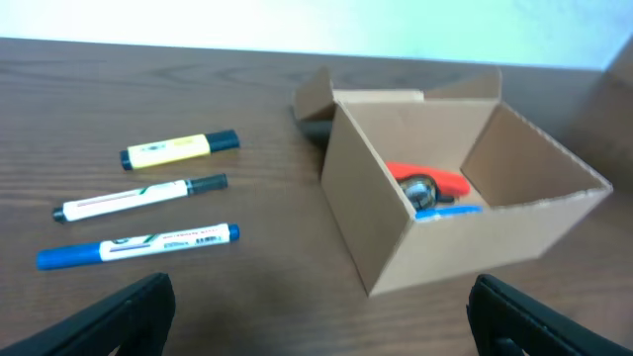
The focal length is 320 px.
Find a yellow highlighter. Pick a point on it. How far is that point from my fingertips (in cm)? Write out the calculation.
Where the fingertips would meet: at (315, 292), depth ≈ 9.5 cm
Yellow highlighter: at (145, 154), depth ≈ 31.3 cm
Forward = object depth − fingertip depth = 31.3 − 9.5 = 21.8 cm
Right of the fingertips ≈ -16.9 cm
Down from the fingertips ≈ -5.7 cm
Distance = √(forward² + right² + down²) = √(21.8² + (-16.9)² + (-5.7)²) = 28.2 cm
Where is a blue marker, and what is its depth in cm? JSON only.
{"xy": [97, 252], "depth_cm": 23.2}
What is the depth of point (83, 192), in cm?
28.5
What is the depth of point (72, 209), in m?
0.255
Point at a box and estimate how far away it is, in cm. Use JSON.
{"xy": [449, 129], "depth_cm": 34.6}
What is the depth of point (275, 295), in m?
0.245
